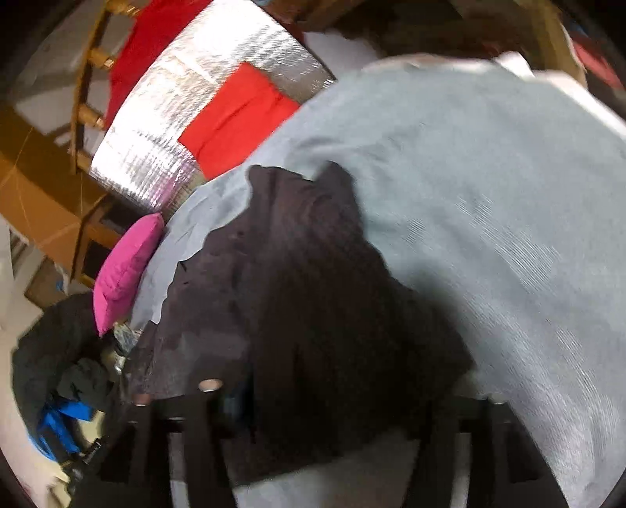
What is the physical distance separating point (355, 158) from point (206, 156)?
0.707m

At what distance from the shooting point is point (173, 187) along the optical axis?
87.9cm

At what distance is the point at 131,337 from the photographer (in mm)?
625

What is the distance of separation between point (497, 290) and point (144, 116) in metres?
1.125

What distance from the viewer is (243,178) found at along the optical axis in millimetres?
459

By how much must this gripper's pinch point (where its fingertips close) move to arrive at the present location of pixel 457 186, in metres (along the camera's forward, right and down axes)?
(0.009, 0.097, -0.098)

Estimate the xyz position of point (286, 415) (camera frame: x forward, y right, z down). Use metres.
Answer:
(0.096, -0.014, 0.064)

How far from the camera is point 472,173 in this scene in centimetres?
13.4

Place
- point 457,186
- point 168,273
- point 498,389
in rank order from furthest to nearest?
point 168,273 > point 457,186 > point 498,389

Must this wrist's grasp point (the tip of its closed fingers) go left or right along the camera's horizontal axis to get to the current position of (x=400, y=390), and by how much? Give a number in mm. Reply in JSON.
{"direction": "right", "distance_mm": 37}

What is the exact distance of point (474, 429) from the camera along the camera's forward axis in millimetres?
60

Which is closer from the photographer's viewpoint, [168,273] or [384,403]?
[384,403]

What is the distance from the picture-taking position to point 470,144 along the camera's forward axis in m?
0.142

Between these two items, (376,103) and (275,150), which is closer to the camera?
(376,103)

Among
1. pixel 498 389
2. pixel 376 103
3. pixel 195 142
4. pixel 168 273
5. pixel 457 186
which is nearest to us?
pixel 498 389

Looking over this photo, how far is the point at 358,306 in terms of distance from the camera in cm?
11.4

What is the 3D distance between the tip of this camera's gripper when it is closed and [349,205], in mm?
112

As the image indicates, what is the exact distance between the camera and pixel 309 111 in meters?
0.456

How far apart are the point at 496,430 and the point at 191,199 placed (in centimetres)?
72.1

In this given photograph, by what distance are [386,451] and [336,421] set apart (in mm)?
32

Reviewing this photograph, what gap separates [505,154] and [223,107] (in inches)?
33.43

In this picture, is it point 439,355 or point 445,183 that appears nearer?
point 439,355

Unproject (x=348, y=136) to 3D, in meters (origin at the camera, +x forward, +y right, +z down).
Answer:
(0.258, 0.039, -0.171)

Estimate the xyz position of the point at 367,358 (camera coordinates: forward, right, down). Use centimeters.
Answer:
(10.3, 2.3, 3.8)

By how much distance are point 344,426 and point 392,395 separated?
0.027 m

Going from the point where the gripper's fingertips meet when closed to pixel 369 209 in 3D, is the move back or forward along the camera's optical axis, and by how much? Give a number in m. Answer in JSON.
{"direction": "forward", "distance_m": 0.053}

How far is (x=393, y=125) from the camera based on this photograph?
0.714ft
